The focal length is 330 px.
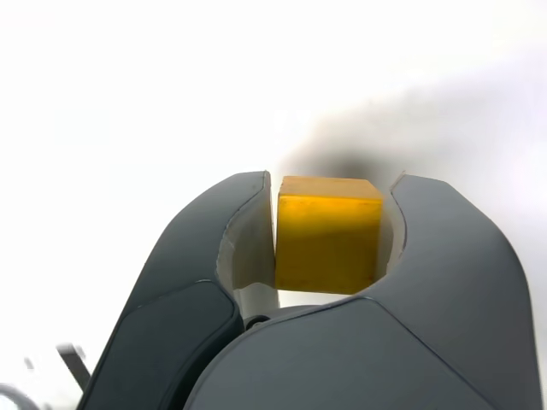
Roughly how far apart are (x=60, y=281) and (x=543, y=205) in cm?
42.9

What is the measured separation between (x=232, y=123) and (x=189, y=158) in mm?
46

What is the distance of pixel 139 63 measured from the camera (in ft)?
0.809

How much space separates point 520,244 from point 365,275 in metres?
0.236

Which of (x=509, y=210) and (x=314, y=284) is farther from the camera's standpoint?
(x=509, y=210)

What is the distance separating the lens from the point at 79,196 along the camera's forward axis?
286 mm

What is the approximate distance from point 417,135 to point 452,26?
2.96 inches

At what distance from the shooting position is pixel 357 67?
238mm

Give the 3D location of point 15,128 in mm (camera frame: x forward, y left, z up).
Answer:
(270, 208, 63)

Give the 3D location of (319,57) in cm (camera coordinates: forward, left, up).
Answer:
(23.7, -3.5, 10.6)

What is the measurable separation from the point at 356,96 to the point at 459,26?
0.080m

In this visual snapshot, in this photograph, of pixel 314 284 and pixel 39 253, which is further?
pixel 39 253

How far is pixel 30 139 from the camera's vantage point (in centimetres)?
27.2

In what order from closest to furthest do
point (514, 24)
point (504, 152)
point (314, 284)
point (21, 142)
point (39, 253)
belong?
point (314, 284)
point (514, 24)
point (504, 152)
point (21, 142)
point (39, 253)

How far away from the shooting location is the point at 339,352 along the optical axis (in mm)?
55

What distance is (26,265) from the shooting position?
313 millimetres

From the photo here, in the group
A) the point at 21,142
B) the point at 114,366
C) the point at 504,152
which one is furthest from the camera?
the point at 21,142

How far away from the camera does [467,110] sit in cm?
24.2

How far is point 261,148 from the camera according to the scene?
26.2cm

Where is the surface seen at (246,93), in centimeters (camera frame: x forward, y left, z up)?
(24.9, 1.8, 8.4)

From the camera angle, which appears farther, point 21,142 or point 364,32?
point 21,142

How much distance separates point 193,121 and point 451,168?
0.204 meters

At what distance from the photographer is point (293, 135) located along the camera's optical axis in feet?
0.844
